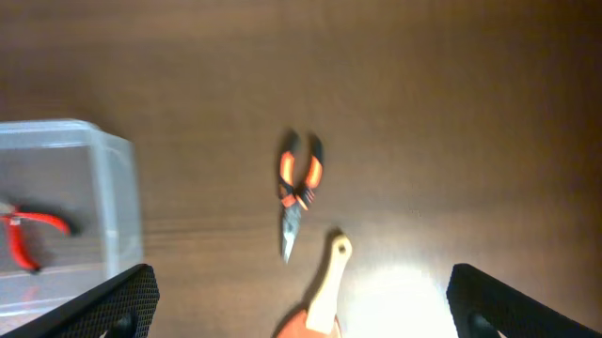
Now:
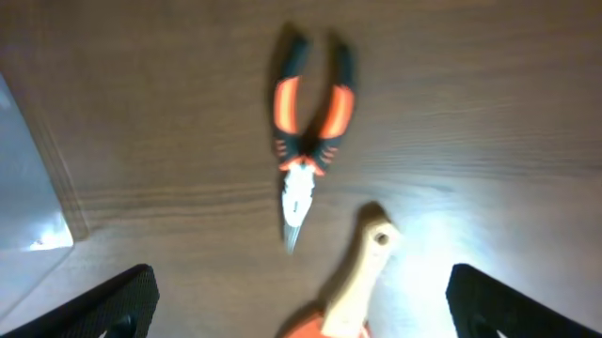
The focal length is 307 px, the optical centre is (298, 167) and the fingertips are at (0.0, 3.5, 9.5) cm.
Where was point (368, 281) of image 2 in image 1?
[335, 280]
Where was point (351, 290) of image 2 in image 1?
[323, 287]
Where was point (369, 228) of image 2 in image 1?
[334, 243]
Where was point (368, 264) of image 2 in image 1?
[333, 268]
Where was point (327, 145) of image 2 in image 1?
[309, 190]
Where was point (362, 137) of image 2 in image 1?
[328, 188]
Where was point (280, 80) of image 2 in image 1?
[284, 153]
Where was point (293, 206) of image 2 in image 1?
[289, 228]
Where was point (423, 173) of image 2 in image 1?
[366, 209]
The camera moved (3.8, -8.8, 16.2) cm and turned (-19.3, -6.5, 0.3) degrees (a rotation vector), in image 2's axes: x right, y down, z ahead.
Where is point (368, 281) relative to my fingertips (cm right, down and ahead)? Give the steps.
In image 1: (335, 280)
Lens distortion: small
Corrected for the turn = (335, 280) rotated by (19.3, 6.5, -0.3) degrees = (368, 173)
Shift in y = 173 - 281 = -108 px
Pixels from centre = 173 - 167 = 6 px
Depth = (focal length · move down - pixels from centre · move ahead) / shift = (307 · (-8.8) - 6 · 16.2) / (-108) = (-2701.6 - 97.2) / (-108) = -2798.8 / (-108) = 25.9 cm
Right of the camera = (x - centre x) · depth / focal length = (368 - 298) · 25.9 / 307 = 5.9 cm
Down from the camera = (y - centre y) · depth / focal length = (281 - 167) · 25.9 / 307 = 9.6 cm
Offset = (right, down, depth) - fingertips = (5.9, 9.6, 25.9) - (0.0, 3.5, 9.5) = (5.9, 6.1, 16.4) cm
Between the fingers? no
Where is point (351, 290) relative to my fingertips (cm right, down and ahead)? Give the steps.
In image 1: (323, 287)
Lens distortion: small
Corrected for the turn = (323, 287) rotated by (19.3, 6.5, -0.3) degrees = (356, 179)
Shift in y = 179 - 290 = -111 px
Pixels from centre = 179 - 167 = 12 px
Depth = (focal length · move down - pixels from centre · move ahead) / shift = (307 · (-8.8) - 12 · 16.2) / (-111) = (-2701.6 - 194.4) / (-111) = -2896 / (-111) = 26.1 cm
Right of the camera = (x - centre x) · depth / focal length = (351 - 298) · 26.1 / 307 = 4.5 cm
Down from the camera = (y - centre y) · depth / focal length = (290 - 167) · 26.1 / 307 = 10.5 cm
Offset = (right, down, depth) - fingertips = (4.5, 10.5, 26.1) - (0.0, 3.5, 9.5) = (4.5, 7.0, 16.6) cm
Between the fingers? no
